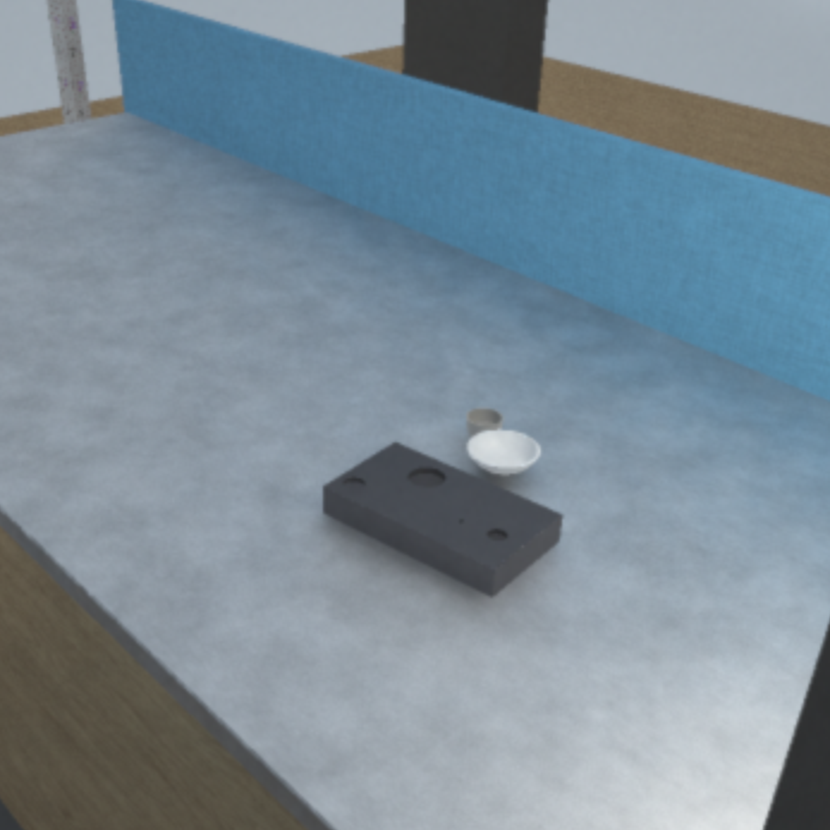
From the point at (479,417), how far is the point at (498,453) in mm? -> 74
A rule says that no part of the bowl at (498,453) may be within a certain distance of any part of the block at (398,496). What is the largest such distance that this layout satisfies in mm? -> 41
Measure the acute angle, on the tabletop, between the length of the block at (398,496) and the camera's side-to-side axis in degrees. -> 38
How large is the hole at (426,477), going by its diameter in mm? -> 38
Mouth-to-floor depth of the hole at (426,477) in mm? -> 7
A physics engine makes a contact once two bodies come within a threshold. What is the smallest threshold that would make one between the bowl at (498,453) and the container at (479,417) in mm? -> 14
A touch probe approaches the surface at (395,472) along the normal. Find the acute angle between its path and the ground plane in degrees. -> 89
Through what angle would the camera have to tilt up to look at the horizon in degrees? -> 29
